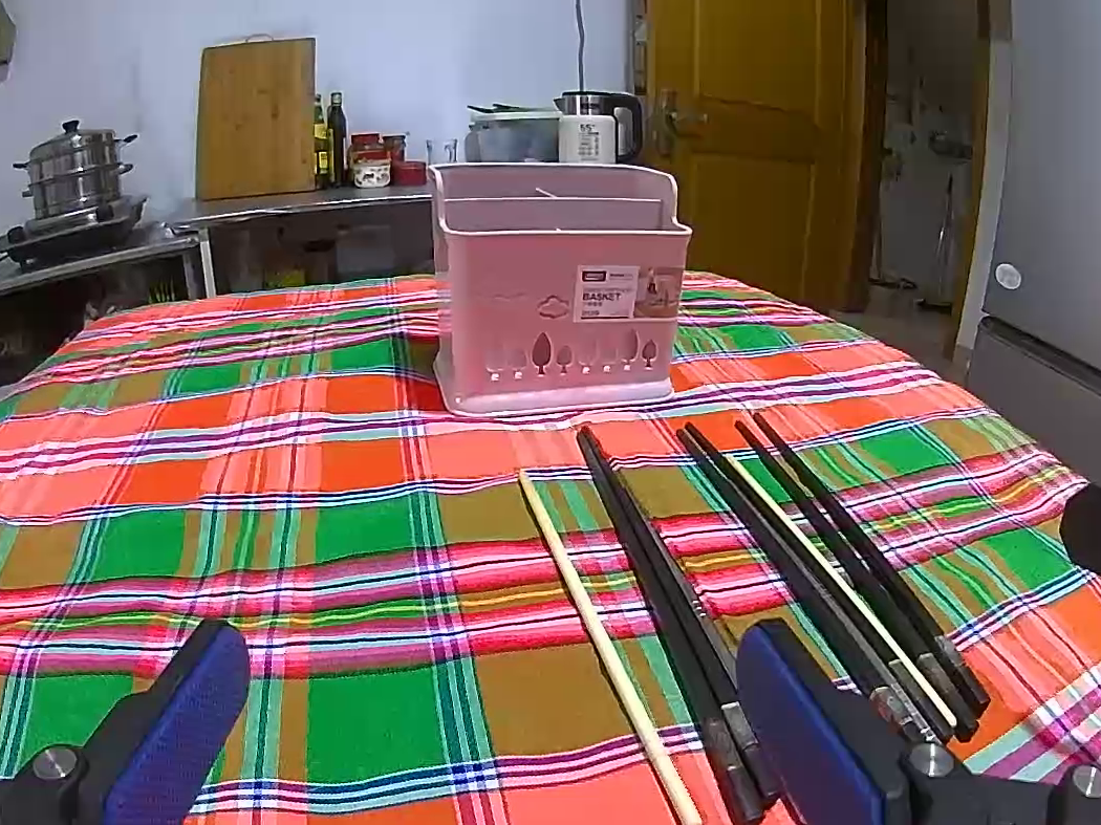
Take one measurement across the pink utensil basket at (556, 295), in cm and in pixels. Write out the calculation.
Actual size ≈ 14.5 cm
Opposite edges: (438, 289), (681, 285)
Apparent size = √((681 − 438)² + (289 − 285)²) = 243 px
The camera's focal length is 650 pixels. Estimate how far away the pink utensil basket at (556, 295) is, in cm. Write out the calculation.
Distance = focal length × actual size ÷ apparent size = 650 × 14.5 ÷ 243 = 38.8 cm
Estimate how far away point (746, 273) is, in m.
1.844
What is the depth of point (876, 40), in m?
2.498
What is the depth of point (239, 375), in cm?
42.3
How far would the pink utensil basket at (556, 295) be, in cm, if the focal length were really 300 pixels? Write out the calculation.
Distance = focal length × actual size ÷ apparent size = 300 × 14.5 ÷ 243 = 17.9 cm
